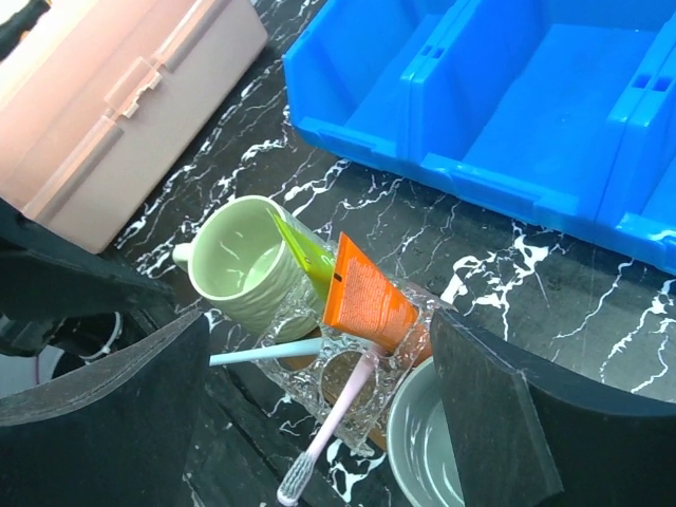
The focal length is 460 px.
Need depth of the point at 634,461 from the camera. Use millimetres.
Looks like 55 mm.
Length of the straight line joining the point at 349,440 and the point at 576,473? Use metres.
approx 0.203 m
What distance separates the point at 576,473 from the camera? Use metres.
The camera is 0.066 m from the point at 576,473.
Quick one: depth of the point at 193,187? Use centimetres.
59.6 cm, roughly.
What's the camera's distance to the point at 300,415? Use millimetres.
387 mm, roughly.
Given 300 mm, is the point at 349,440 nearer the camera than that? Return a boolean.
true
